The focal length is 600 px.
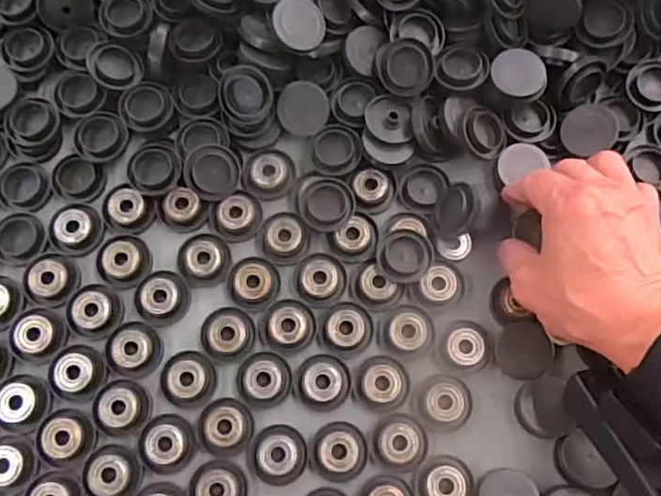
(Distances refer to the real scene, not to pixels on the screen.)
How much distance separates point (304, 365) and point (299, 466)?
0.184 ft

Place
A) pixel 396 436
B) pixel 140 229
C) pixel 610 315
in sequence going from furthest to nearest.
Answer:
pixel 140 229 → pixel 396 436 → pixel 610 315

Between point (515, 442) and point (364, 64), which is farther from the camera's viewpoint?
point (364, 64)

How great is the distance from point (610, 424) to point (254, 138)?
0.859 feet

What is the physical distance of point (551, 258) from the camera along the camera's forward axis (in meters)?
0.287

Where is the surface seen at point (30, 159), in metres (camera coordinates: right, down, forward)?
(-0.193, -0.056, 0.392)

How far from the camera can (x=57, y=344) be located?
34.9 cm

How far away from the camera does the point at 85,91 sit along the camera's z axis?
39.0cm

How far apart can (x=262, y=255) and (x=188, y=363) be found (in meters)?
0.078

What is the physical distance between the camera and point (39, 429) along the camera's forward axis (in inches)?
13.23

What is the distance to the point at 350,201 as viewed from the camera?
0.365m

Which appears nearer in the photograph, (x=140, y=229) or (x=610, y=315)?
(x=610, y=315)

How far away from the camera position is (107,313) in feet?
1.163

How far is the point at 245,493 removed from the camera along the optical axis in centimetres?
32.9

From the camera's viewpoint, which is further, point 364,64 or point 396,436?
point 364,64

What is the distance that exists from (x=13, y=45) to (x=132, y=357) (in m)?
0.220

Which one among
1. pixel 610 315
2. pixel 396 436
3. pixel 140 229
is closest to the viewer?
pixel 610 315

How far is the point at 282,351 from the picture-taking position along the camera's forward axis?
35.2cm

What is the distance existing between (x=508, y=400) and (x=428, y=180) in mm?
144

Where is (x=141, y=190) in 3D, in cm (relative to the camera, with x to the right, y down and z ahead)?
(-11.6, -3.5, 37.3)

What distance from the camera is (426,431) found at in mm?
334

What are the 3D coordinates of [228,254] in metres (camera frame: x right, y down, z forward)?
(-0.062, 0.004, 0.366)

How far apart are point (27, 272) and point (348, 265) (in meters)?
0.194
